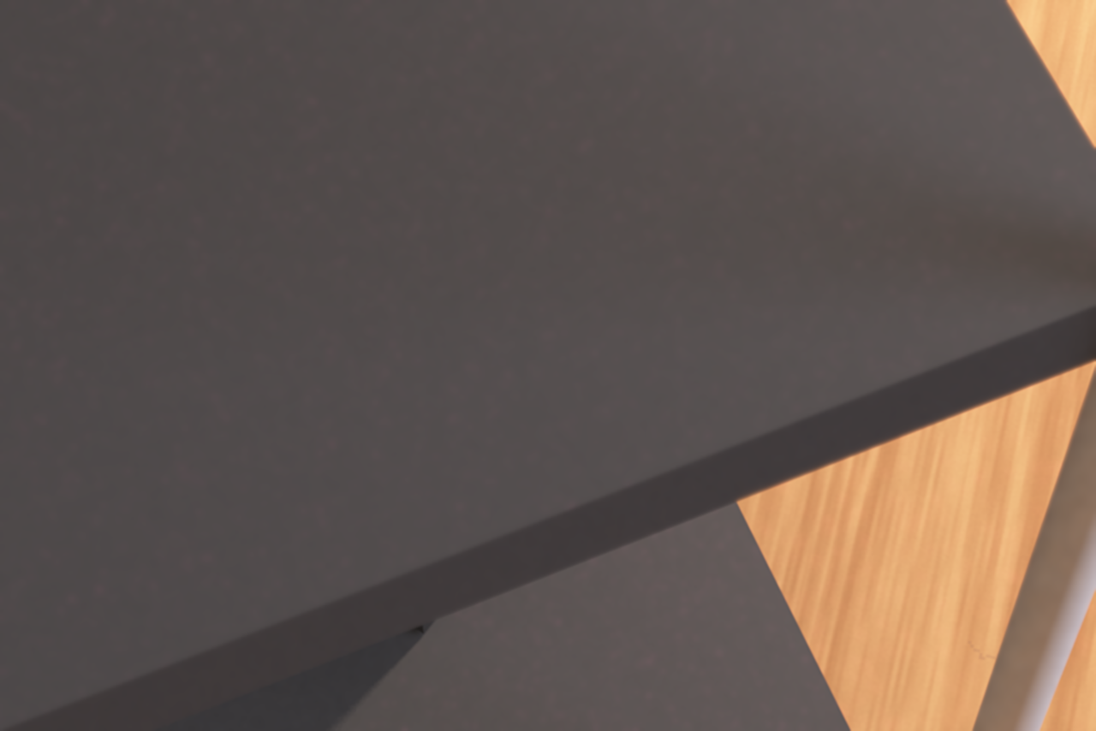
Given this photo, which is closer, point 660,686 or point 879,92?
point 879,92

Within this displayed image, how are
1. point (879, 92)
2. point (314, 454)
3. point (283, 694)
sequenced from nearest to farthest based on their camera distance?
point (314, 454) → point (879, 92) → point (283, 694)

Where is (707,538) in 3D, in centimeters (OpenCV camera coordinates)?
(3.1, 3.4, 56.9)

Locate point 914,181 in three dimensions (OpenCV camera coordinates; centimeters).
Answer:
(4.1, -2.1, 33.2)

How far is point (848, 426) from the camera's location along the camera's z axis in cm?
32.5

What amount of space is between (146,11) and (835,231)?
85mm

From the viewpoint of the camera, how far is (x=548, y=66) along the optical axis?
34.0cm

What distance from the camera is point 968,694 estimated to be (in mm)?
569

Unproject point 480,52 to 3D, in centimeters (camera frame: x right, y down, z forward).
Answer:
(-0.8, -3.6, 34.1)

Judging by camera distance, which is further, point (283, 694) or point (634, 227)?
point (283, 694)

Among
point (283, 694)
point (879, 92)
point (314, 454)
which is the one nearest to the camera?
point (314, 454)

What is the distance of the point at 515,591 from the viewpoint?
1.850 ft

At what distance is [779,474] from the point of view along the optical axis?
0.329 meters

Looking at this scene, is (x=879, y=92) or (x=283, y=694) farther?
(x=283, y=694)

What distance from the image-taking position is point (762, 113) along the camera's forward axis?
0.336 metres

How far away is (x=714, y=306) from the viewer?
325 mm

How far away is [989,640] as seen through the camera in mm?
575

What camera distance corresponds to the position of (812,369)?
12.63 inches

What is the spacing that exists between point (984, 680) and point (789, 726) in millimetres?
45

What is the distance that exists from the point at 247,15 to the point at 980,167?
0.286 ft

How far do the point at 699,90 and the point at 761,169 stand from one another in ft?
0.042

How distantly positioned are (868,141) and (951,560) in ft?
0.853

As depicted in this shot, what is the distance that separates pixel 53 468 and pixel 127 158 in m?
0.040
